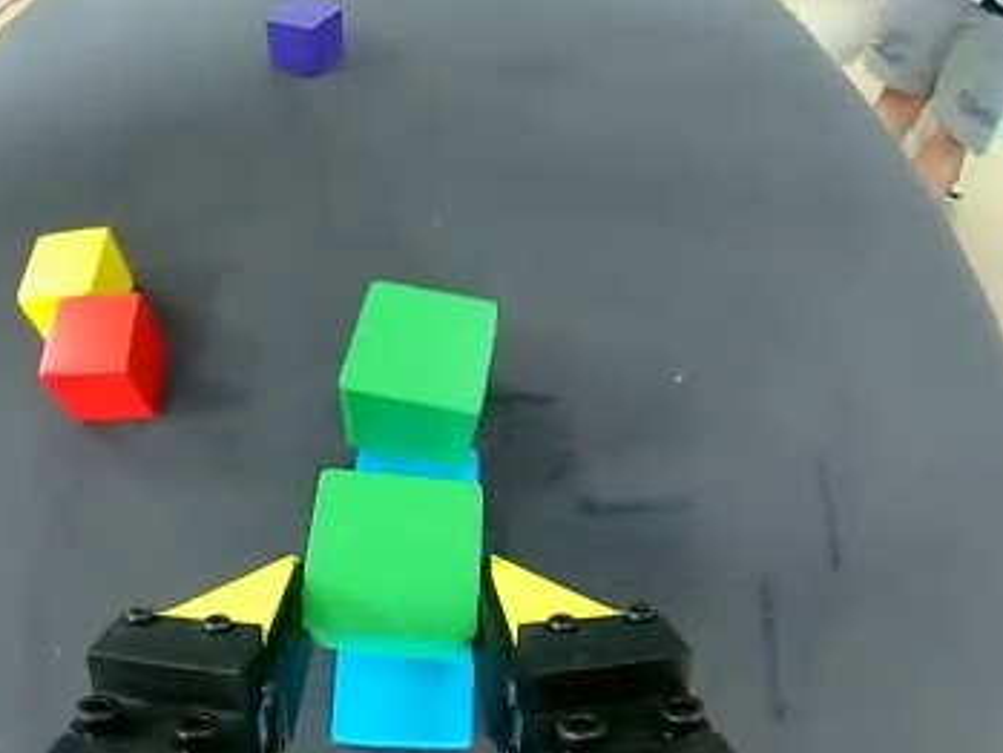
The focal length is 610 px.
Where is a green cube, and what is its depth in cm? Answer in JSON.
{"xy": [415, 366], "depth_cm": 12.7}
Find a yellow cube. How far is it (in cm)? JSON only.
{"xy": [70, 262], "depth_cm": 18.1}
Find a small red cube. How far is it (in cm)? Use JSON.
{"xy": [102, 357], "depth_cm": 16.1}
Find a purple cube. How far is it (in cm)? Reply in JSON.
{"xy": [308, 27], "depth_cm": 27.5}
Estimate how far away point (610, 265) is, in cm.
22.5
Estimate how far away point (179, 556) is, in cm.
15.8
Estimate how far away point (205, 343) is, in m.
0.20
